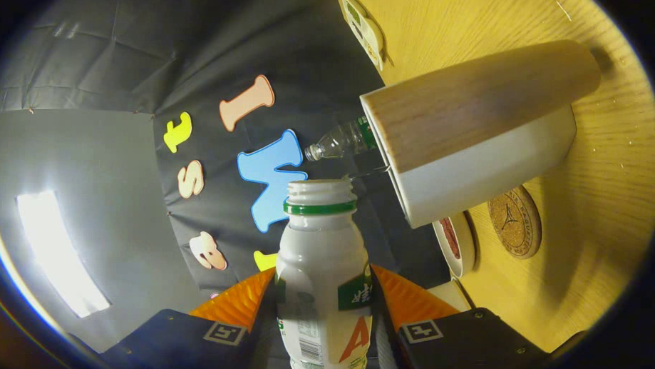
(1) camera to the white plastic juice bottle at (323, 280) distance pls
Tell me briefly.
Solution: The white plastic juice bottle at (323, 280) sits about 10.0 cm away.
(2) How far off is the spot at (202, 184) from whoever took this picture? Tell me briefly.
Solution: Maybe 100.7 cm.
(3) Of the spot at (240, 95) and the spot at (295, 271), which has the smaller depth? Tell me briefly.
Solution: The spot at (295, 271).
